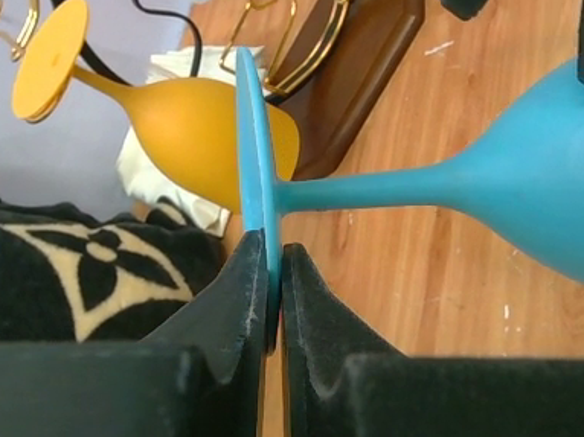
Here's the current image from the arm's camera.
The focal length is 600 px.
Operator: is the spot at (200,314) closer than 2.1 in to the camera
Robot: no
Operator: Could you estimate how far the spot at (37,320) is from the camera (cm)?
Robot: Roughly 43.9 cm.
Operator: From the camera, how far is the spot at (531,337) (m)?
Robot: Maybe 0.363 m.
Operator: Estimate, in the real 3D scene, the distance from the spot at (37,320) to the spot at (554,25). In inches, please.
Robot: Looks like 16.8 in.
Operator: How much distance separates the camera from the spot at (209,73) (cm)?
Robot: I'd estimate 62.8 cm.
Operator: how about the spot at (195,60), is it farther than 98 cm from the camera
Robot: no
